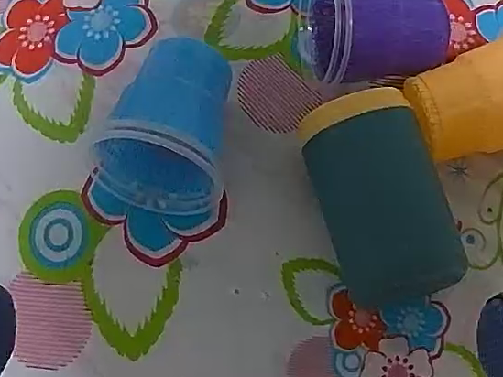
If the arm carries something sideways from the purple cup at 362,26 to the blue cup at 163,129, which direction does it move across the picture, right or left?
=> left
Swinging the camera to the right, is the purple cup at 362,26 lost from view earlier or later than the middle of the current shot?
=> later
